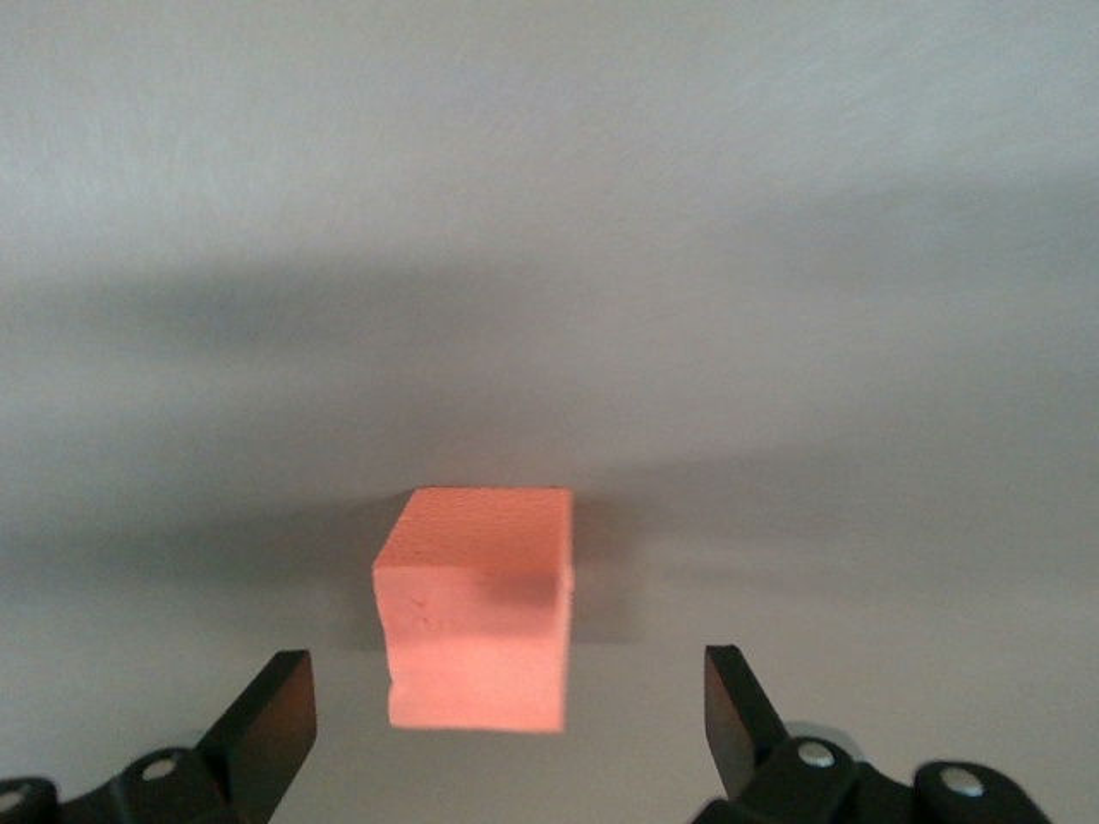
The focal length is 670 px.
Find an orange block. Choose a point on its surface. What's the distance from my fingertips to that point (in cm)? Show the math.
Where the fingertips would meet: at (510, 656), depth ≈ 16.4 cm
Orange block: at (474, 562), depth ≈ 20.1 cm
Ahead = object depth − fingertip depth = 20.1 − 16.4 = 3.7 cm
Right of the fingertips ≈ -1.3 cm
Down from the fingertips ≈ -1.5 cm
Distance = √(ahead² + right² + down²) = √(3.7² + (-1.3)² + (-1.5)²) = 4.2 cm
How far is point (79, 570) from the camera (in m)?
0.271
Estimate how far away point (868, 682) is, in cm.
26.9
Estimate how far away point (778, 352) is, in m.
0.231
